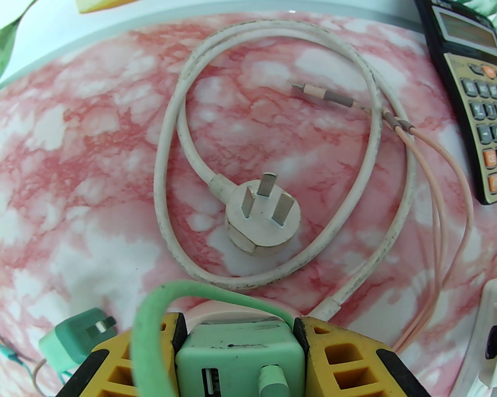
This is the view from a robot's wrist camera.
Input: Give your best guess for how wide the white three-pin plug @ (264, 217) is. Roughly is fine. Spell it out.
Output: Four centimetres.
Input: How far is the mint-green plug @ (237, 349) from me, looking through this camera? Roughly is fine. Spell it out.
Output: Six centimetres.
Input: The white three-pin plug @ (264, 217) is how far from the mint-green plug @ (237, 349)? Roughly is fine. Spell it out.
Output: Seven centimetres.
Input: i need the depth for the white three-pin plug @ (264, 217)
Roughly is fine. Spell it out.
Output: Twelve centimetres.
